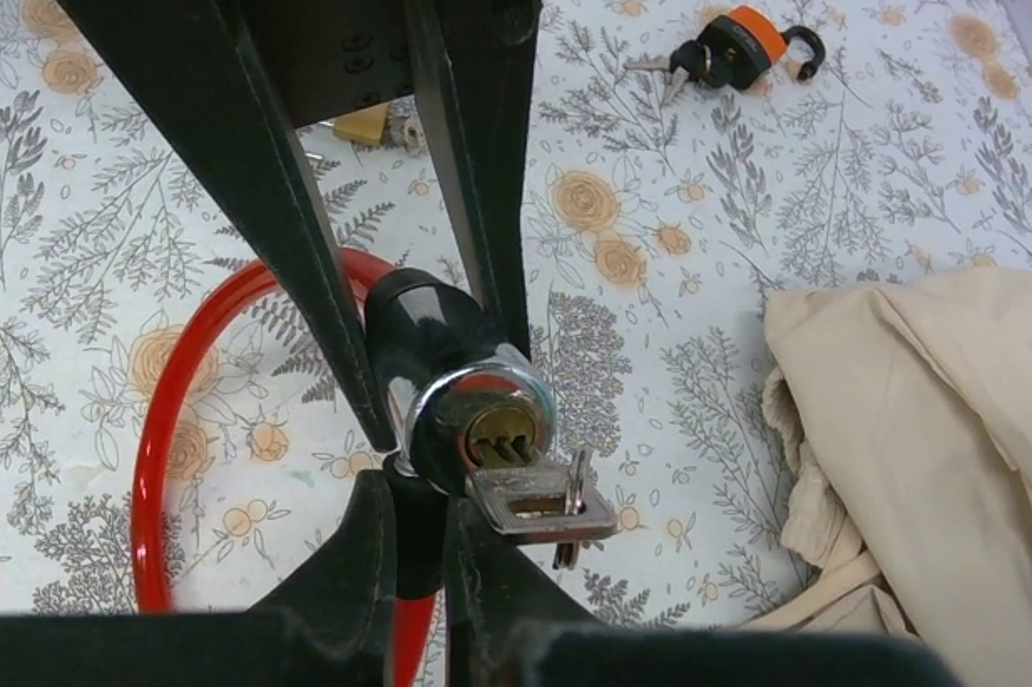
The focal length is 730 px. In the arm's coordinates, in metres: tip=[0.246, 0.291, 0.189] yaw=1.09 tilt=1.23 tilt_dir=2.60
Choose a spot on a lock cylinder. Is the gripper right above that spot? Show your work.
Lock cylinder: pixel (469, 398)
Going straight down, the gripper lands at: (426, 491)
Offset right in the image: about -0.001 m
Offset up in the image: about 0.005 m
Image right, in the arm's axes = (cos(yaw), sin(yaw)) = (cos(1.09), sin(1.09)) = (0.462, 0.887)
Image up, in the arm's axes = (-sin(yaw), cos(yaw)) = (-0.887, 0.462)
Move = offset right * image right + offset up * image up = -0.001 * (0.462, 0.887) + 0.005 * (-0.887, 0.462) = (-0.005, 0.001) m
Target = tip + move = (0.246, 0.291) + (-0.005, 0.001) = (0.241, 0.292) m
Length of the move = sqrt((-0.005)^2 + 0.001^2) = 0.005 m
Lined up (within 0.02 m)? 0.005 < 0.02, so yes
